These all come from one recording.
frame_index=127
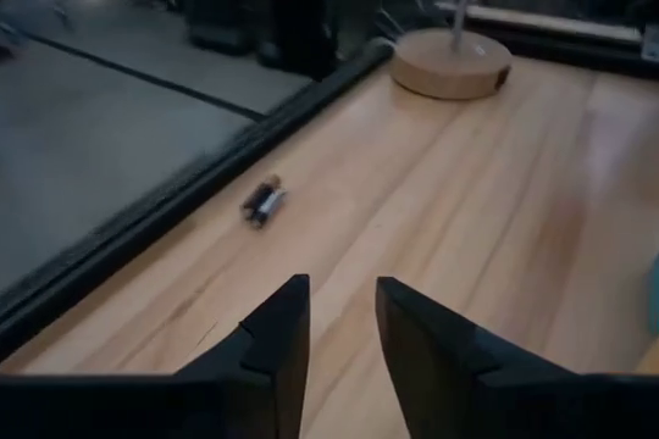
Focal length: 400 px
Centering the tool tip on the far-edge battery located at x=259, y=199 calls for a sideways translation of 5 centimetres left.
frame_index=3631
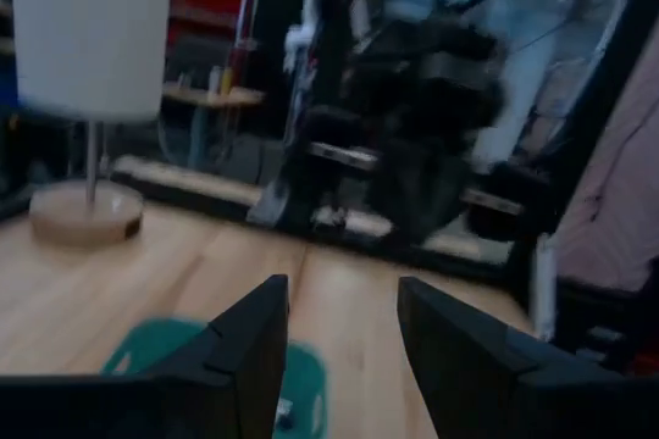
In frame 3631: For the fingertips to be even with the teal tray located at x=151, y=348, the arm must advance 17 centimetres.
